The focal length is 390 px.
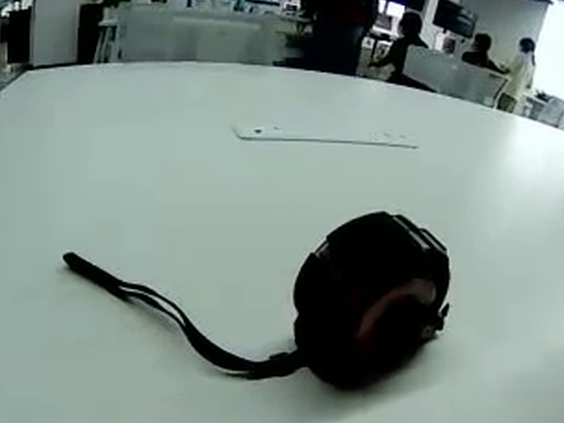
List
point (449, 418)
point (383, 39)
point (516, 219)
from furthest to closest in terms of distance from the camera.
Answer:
1. point (383, 39)
2. point (516, 219)
3. point (449, 418)

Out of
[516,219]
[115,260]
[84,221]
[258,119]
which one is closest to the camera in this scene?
[115,260]

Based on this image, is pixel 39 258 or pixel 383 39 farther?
pixel 383 39

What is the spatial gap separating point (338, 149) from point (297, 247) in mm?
259

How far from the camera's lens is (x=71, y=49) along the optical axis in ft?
13.624

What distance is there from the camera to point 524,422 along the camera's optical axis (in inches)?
7.05

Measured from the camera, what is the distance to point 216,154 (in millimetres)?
451

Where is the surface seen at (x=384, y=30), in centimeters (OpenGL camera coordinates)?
(96.5, 186.5, -358.2)

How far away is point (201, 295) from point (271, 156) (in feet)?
0.840

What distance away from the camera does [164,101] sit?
634 mm

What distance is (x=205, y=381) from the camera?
191 millimetres

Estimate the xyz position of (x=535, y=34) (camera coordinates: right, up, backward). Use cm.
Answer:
(392.9, 308.2, -494.8)

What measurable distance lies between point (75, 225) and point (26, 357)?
0.134 metres

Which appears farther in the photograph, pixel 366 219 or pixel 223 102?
pixel 223 102

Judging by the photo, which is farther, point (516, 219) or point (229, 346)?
point (516, 219)

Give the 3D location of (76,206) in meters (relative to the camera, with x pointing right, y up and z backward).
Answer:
(-0.184, 0.009, -0.318)

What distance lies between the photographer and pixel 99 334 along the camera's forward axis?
8.10 inches

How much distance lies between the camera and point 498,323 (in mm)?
259

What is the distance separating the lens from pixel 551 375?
0.699 ft

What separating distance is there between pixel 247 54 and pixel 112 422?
1.087 m

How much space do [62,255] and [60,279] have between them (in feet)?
0.091

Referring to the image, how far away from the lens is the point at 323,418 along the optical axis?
0.179 m

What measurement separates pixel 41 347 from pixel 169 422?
0.303ft
